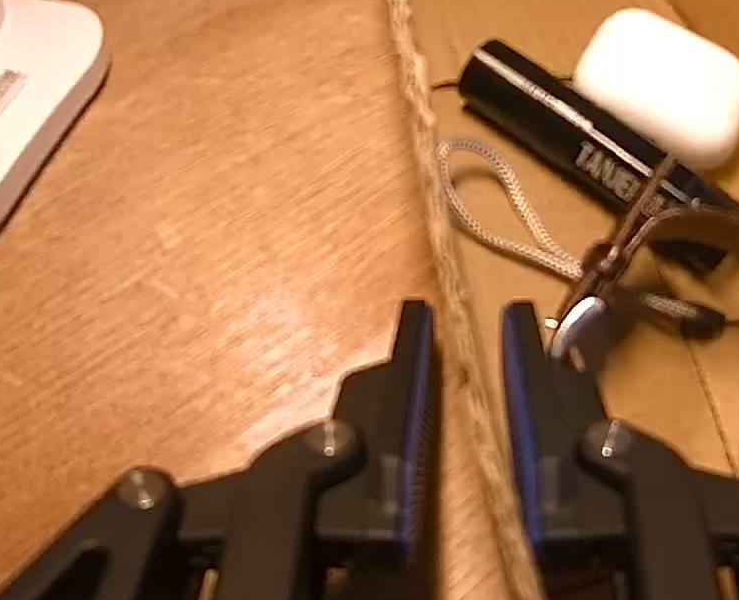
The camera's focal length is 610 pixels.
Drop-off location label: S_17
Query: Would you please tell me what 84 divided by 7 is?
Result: It is 12.
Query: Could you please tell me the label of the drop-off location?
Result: S_17
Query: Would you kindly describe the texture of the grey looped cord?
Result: The grey cord has a braided, woven texture.
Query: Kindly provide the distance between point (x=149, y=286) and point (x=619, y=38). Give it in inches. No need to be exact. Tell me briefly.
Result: approx 6 inches
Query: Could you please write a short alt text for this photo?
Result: A black robotic gripper hovers over a wooden surface and a piece of cardboard holding several small items.
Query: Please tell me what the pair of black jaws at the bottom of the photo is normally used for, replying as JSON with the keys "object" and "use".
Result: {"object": "gripper", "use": "grasping and holding objects"}
